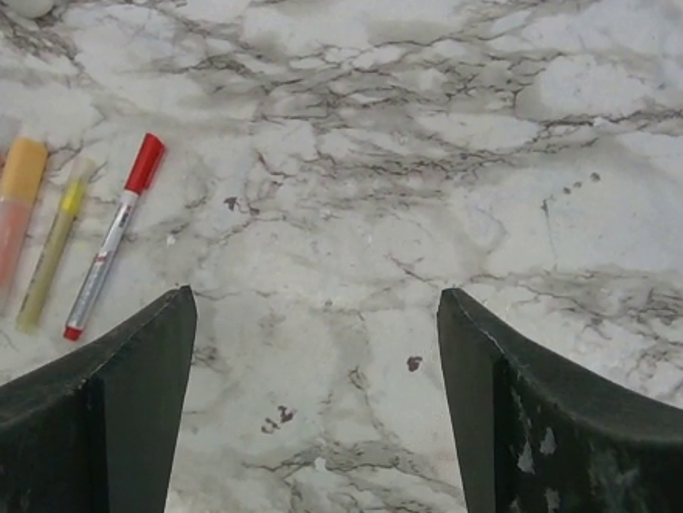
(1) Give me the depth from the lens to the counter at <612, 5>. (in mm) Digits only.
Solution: 388
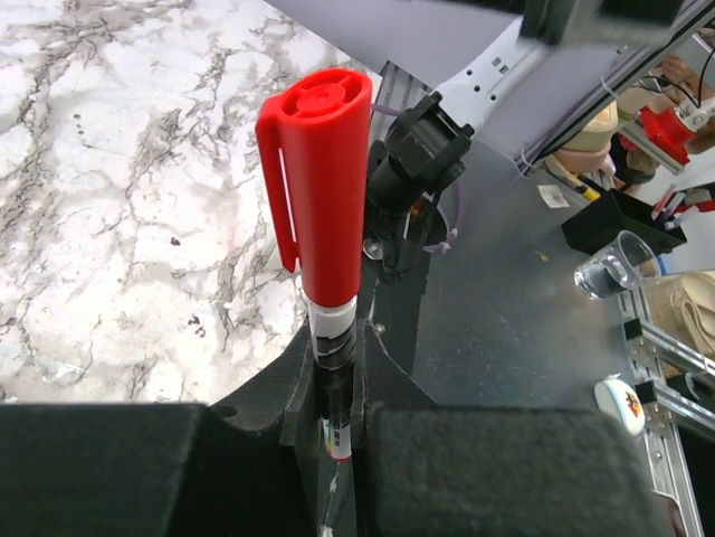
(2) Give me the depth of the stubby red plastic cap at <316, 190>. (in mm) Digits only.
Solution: 58
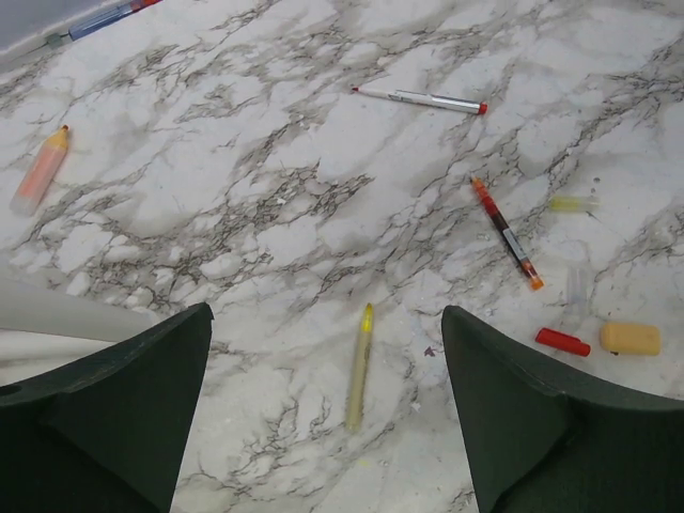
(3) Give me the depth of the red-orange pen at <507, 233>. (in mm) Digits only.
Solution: 371
